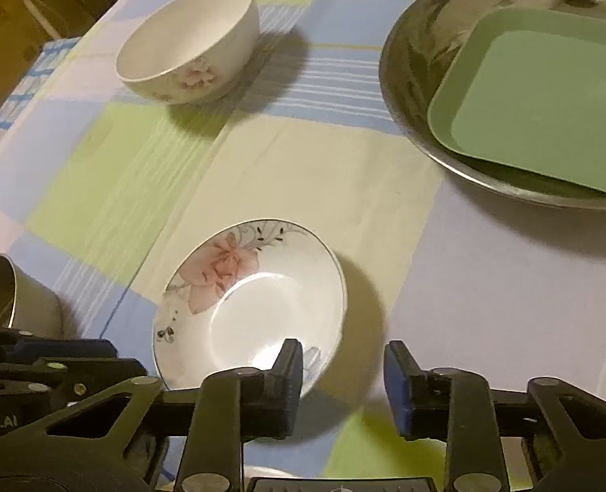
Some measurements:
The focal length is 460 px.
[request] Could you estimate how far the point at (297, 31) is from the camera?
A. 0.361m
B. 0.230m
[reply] A. 0.361m
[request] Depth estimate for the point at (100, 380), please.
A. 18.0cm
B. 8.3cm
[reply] A. 18.0cm
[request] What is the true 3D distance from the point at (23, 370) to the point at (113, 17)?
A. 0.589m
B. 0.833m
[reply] A. 0.589m
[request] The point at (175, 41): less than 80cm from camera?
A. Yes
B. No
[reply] A. Yes
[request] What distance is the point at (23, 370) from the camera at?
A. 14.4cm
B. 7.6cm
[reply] A. 14.4cm
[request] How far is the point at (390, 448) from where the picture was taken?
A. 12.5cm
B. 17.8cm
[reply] B. 17.8cm
